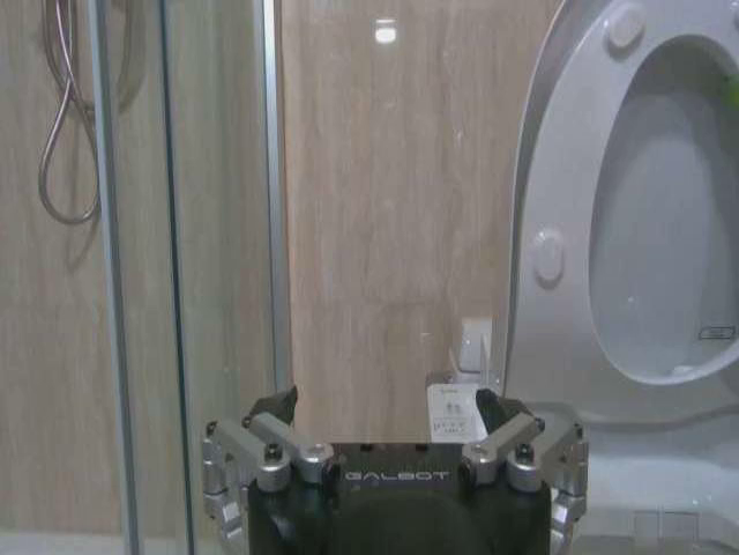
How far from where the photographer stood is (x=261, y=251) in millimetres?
774

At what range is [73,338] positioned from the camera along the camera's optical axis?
87.4 cm

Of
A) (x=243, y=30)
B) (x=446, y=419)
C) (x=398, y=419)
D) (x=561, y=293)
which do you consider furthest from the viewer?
(x=398, y=419)

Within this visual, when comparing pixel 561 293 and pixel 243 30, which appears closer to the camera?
pixel 561 293

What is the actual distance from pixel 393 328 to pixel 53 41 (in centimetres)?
86.1

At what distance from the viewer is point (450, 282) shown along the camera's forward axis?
0.81 m

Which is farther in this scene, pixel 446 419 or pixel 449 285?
pixel 449 285

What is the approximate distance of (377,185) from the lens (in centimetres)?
80.6

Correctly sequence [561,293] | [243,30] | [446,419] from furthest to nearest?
1. [243,30]
2. [446,419]
3. [561,293]

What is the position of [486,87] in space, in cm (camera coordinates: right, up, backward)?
(23.2, 30.6, -77.0)

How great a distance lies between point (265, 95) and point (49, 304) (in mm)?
637

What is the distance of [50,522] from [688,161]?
1357 millimetres

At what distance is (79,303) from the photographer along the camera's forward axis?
871 millimetres

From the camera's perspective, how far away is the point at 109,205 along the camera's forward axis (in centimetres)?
48.0

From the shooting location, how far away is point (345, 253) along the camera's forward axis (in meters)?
0.82

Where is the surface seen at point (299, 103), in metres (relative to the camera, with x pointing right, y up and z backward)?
(-0.162, 0.297, -0.815)

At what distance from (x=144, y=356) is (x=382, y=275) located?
551 millimetres

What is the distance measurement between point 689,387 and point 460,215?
17.48 inches

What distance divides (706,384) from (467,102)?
1.760ft

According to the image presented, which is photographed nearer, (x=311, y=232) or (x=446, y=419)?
(x=446, y=419)

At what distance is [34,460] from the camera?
0.89 m

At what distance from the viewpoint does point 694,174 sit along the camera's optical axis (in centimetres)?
47.3

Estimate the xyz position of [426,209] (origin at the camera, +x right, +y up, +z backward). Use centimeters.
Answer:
(11.2, 12.1, -79.9)
